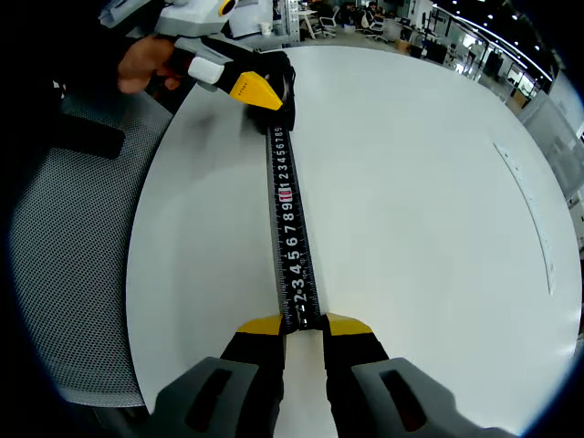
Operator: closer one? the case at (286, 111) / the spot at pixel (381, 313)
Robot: The spot at pixel (381, 313).
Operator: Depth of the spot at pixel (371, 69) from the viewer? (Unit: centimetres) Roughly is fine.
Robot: 29 centimetres.
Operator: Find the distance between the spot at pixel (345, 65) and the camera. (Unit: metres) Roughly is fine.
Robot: 0.30 metres.
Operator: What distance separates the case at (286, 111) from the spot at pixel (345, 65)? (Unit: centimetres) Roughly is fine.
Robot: 27 centimetres.
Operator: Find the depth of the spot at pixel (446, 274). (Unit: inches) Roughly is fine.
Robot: 5 inches.
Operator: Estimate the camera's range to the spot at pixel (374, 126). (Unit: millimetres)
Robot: 204 millimetres.
